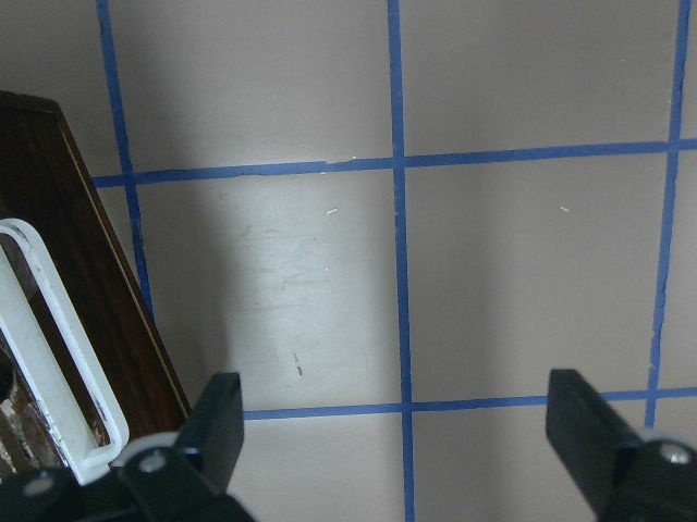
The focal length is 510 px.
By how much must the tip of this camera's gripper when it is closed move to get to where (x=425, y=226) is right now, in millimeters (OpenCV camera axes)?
(49, -68, 293)

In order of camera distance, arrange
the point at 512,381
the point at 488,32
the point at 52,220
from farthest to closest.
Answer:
the point at 512,381
the point at 488,32
the point at 52,220

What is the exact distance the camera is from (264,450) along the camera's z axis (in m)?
0.505

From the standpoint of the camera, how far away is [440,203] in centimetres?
44.8

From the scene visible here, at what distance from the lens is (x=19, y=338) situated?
0.980ft

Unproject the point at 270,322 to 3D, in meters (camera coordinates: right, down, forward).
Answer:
(-0.080, 0.059, 0.473)

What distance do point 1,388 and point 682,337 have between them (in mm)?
541

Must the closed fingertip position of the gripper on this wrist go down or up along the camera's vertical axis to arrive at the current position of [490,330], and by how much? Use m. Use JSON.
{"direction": "down", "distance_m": 0.027}

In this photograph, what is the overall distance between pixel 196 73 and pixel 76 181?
0.133 meters

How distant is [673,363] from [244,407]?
0.413 metres

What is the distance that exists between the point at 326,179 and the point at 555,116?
20.2 centimetres

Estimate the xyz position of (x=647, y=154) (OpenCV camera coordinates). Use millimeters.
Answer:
(250, -90, 438)

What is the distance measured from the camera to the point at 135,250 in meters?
0.457

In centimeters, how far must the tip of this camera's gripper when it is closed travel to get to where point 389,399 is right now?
34.7

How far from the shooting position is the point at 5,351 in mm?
294

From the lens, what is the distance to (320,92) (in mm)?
426

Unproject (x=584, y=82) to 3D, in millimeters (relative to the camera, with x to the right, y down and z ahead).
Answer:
(189, -148, 424)

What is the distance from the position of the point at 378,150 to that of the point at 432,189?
2.30 inches

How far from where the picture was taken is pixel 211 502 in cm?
8.0

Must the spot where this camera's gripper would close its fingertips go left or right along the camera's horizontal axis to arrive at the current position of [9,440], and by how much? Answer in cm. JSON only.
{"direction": "left", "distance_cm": 20.1}

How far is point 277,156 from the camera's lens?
438mm

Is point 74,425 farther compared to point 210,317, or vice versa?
point 210,317

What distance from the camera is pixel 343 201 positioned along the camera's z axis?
0.447 meters

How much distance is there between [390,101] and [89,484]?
1.249 feet

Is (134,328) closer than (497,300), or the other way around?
(134,328)

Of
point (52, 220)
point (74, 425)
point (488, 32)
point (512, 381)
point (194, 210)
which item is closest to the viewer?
point (74, 425)

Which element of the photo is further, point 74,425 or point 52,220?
point 52,220
